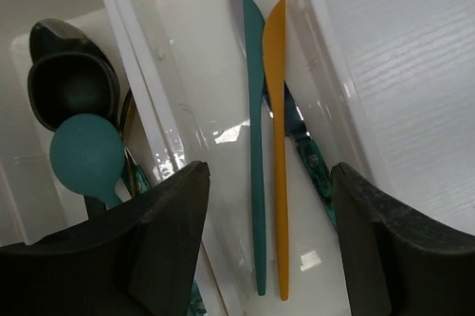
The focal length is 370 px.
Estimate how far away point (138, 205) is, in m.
0.097
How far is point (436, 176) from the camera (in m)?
0.247
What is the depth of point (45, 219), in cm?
21.2
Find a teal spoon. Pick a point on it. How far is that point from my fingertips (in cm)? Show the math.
Where the fingertips would meet: pixel (269, 166), depth ~ 14.9 cm
Teal spoon: pixel (86, 147), depth ~ 19.6 cm
Forward = object depth - fingertip depth = 19.6 - 14.9 = 4.7 cm
Right of the fingertips ~ -9.9 cm
Down from the fingertips ~ -0.5 cm
Straight-line distance = sqrt(forward**2 + right**2 + down**2) = sqrt(4.7**2 + (-9.9)**2 + (-0.5)**2) = 11.0 cm
